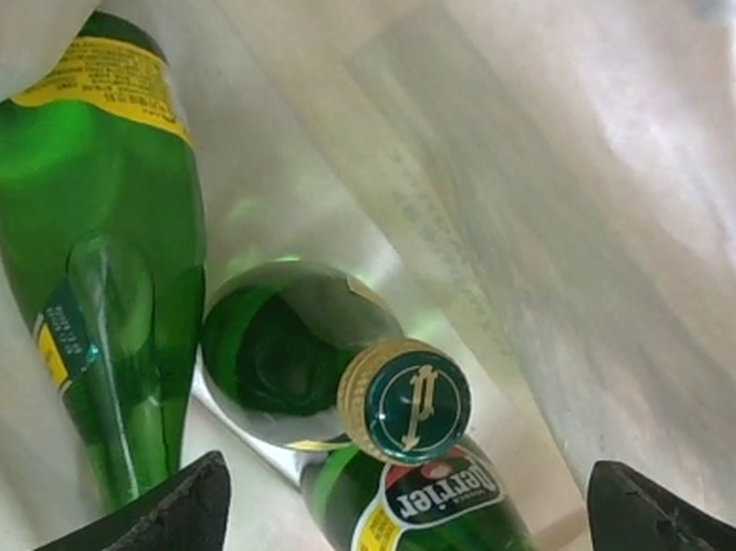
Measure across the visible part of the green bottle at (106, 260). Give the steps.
Physical span ≈ 6.0 cm
Opposite edges: (10, 281), (204, 239)
Span in the image = √((204 - 10)² + (281 - 239)²) = 198 px
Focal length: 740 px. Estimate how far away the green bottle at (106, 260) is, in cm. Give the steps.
Distance = focal length × physical span / span in the image = 740 × 6.0 / 198 = 22.4 cm
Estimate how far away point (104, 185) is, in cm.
22.6
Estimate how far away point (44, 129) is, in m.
0.225
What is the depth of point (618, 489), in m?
0.131
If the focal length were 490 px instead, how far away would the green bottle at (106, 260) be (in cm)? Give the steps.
Distance = focal length × physical span / span in the image = 490 × 6.0 / 198 = 14.8 cm
